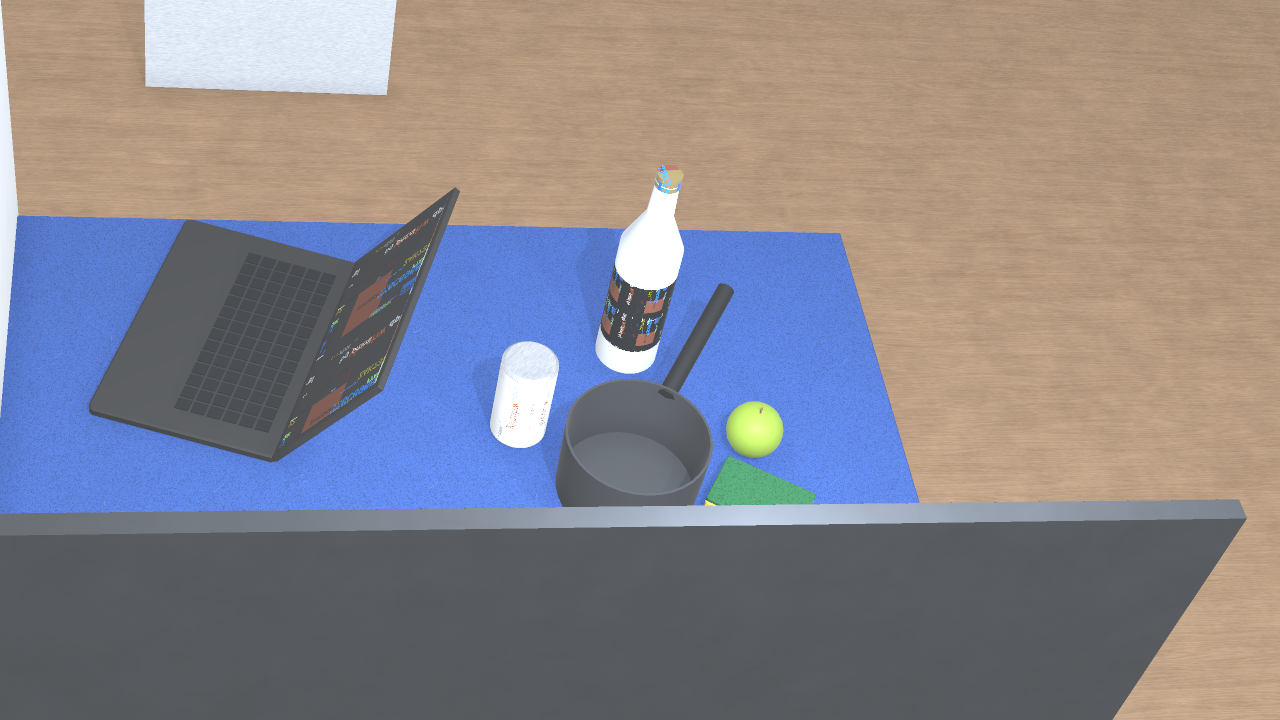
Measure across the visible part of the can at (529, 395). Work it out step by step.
Real span ≈ 6.4 cm
Endpoints: (496, 389), (551, 400)
Apparent span = √((551 − 496)² + (400 − 389)²) = 56 px
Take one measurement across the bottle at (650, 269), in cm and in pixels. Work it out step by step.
Real span ≈ 7.4 cm
Endpoints: (615, 261), (676, 276)
Apparent span = √((676 − 615)² + (276 − 261)²) = 63 px
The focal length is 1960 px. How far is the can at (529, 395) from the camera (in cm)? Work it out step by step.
Distance = focal length × real span / apparent span = 1960 × 6.4 / 56 = 224.0 cm
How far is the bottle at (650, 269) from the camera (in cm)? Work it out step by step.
Distance = focal length × real span / apparent span = 1960 × 7.4 / 63 = 230.2 cm
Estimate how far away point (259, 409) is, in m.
2.252
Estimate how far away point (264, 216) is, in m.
3.495
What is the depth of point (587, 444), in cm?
231.4
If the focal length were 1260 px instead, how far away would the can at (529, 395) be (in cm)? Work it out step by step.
Distance = focal length × real span / apparent span = 1260 × 6.4 / 56 = 144.0 cm
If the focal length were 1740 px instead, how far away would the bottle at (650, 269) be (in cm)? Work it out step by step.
Distance = focal length × real span / apparent span = 1740 × 7.4 / 63 = 204.4 cm
